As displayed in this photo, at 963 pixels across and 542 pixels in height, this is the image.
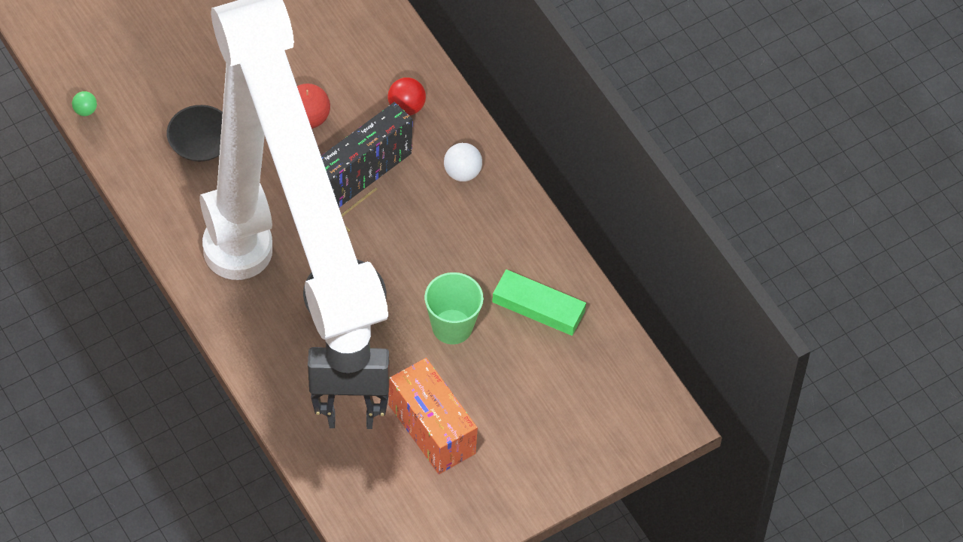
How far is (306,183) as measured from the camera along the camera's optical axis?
4082mm

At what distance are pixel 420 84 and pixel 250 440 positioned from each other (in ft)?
3.03

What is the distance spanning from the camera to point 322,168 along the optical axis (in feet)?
13.45

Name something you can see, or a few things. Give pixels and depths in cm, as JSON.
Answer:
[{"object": "ball", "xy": [408, 95], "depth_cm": 486.4}]

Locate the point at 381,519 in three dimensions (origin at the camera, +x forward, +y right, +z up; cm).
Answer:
(455.9, -13.9, -34.5)

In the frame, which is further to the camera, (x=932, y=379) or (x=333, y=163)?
(x=932, y=379)

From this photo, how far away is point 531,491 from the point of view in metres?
4.59

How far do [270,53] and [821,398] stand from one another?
1.82 m

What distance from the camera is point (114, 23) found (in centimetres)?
497.5

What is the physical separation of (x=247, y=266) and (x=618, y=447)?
59.5 cm

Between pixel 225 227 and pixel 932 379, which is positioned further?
pixel 932 379

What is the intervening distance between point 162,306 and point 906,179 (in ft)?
4.40

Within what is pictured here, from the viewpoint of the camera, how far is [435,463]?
4586 mm

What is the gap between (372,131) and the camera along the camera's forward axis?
4.78 metres

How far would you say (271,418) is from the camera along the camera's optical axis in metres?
4.63

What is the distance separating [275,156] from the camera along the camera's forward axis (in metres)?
4.10

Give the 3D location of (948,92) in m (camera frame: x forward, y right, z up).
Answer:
(5.971, 0.848, 0.324)
